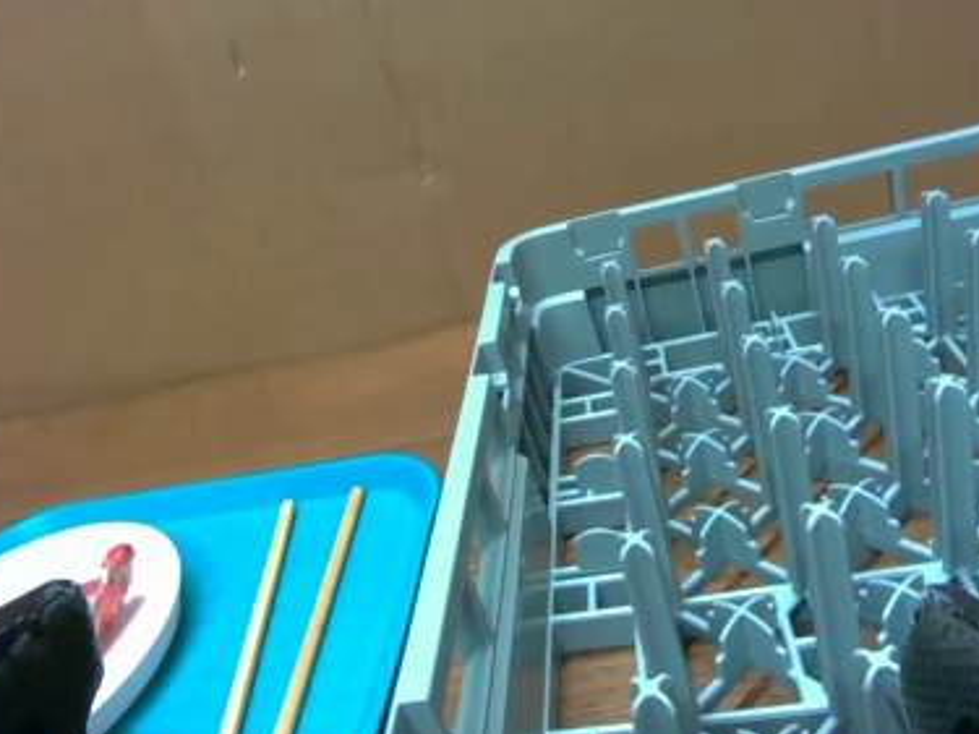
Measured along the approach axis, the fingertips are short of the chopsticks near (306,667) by 19.0 cm.
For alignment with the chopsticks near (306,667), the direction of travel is left.
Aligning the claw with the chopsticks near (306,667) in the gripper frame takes 8.1 cm to the left and 21.1 cm down.
